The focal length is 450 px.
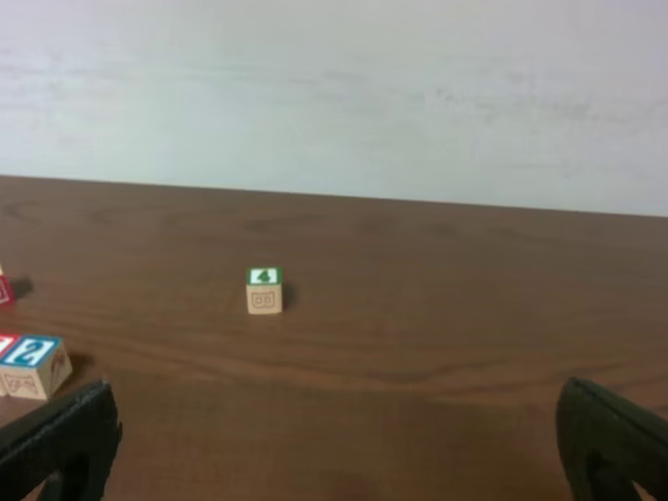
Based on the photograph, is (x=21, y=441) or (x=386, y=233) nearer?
(x=21, y=441)

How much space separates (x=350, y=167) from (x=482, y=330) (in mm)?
316

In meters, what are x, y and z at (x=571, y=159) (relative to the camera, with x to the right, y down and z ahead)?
(0.311, -0.120, 0.592)

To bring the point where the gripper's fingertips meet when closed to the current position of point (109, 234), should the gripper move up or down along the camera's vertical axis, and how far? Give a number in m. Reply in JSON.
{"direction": "up", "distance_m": 0.052}

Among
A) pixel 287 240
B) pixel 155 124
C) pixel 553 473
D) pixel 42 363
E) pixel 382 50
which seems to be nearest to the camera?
pixel 553 473

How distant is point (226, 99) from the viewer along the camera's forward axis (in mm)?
595

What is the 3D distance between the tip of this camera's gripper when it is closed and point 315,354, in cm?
26.2

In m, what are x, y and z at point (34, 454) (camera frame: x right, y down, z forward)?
(-0.049, 0.034, 0.073)

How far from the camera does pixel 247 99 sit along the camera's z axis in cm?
59.2

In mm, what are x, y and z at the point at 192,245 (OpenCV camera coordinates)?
(-153, -5, 487)

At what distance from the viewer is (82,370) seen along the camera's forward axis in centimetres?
32.6

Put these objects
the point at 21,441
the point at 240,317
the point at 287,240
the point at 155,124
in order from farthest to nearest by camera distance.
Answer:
the point at 155,124
the point at 287,240
the point at 240,317
the point at 21,441

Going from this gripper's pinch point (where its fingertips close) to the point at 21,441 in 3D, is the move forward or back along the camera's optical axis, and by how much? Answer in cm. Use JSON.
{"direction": "back", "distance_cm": 2.4}

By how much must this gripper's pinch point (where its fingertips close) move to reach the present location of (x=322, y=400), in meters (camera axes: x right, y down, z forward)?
(-0.007, 0.070, 0.219)

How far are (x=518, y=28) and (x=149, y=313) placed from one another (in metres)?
0.508

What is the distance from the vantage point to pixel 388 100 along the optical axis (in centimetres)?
57.7

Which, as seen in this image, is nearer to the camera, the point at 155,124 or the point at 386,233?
the point at 386,233

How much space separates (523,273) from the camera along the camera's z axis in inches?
18.40

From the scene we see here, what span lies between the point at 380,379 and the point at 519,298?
0.179 m

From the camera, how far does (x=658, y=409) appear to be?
1.046ft

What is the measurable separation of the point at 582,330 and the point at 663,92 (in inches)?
13.92

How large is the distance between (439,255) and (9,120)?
0.628 m

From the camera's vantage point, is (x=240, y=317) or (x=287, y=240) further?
(x=287, y=240)

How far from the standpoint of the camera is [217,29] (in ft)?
1.819

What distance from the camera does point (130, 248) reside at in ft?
1.572

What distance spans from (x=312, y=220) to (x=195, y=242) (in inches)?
5.58

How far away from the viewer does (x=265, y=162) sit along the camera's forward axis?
63.1 cm
